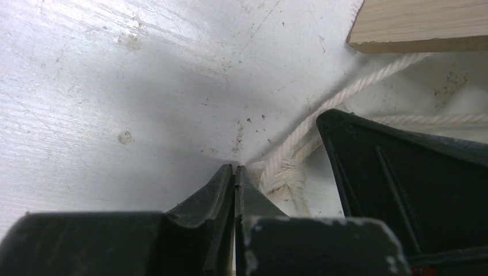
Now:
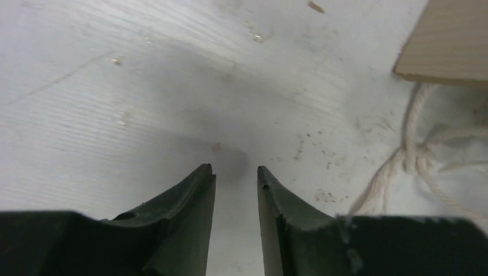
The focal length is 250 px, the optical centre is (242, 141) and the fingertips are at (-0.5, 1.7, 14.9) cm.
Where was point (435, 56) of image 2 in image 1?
[393, 16]
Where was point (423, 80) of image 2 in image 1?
[380, 49]
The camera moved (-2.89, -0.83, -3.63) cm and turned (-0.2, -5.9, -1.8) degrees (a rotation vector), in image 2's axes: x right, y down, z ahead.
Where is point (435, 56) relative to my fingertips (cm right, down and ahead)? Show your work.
Match in image 1: (393, 16)
Lens distortion: small
Corrected for the turn = (393, 16) rotated by (0.2, 5.9, 1.8) degrees = (435, 11)
Shift in y = 11 - 56 = -45 px
Pixels from centre = 11 - 141 = -130 px
Depth = (focal length * move down - pixels from centre * move ahead) / shift = (250 * (-0.83) - (-130) * (-3.63)) / (-45) = (-207.5 - 471.9) / (-45) = -679.4 / (-45) = 15.1 cm
Right of the camera: about 11.9 cm
Down from the camera: about -5.2 cm
From the fingertips = (right, down, depth) - fingertips = (11.9, -5.2, 15.1) - (-0.5, 1.7, 14.9) = (12.4, -6.9, 0.2) cm
Would the fingertips close on that exact spot? no
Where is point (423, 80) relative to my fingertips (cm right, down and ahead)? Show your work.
Match in image 1: (380, 49)
Lens distortion: small
Corrected for the turn = (380, 49) rotated by (0.2, 5.9, 1.8) degrees = (419, 47)
Shift in y = 47 - 80 = -33 px
Pixels from centre = 47 - 141 = -94 px
Depth = (focal length * move down - pixels from centre * move ahead) / shift = (250 * (-0.83) - (-94) * (-3.63)) / (-33) = (-207.5 - 341.22) / (-33) = -548.72 / (-33) = 16.6 cm
Right of the camera: about 12.2 cm
Down from the camera: about -4.1 cm
From the fingertips = (right, down, depth) - fingertips = (12.2, -4.1, 16.6) - (-0.5, 1.7, 14.9) = (12.7, -5.8, 1.7) cm
Would the fingertips close on that exact spot? no
